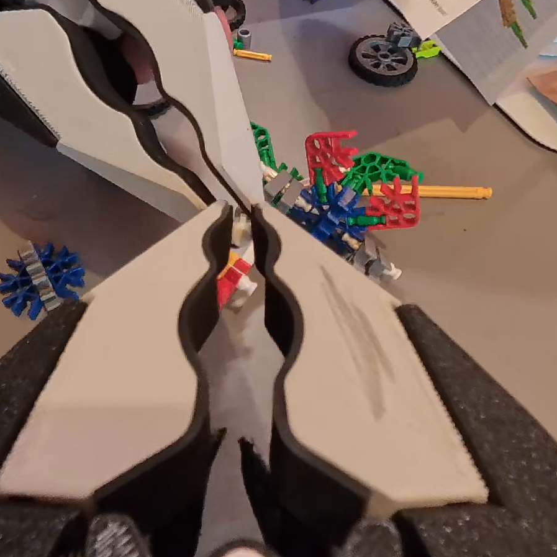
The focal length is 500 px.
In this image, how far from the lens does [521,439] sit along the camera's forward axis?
7.4cm

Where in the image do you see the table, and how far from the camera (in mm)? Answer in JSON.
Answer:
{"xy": [554, 374], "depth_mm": 238}

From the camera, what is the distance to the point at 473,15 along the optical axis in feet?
0.93

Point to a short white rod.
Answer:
(240, 227)

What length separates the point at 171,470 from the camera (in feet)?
0.22

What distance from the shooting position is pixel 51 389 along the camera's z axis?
7.6cm

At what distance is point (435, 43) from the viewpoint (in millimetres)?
349

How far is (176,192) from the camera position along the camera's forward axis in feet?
0.49

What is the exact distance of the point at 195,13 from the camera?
5.52 inches

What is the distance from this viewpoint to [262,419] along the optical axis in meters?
0.21
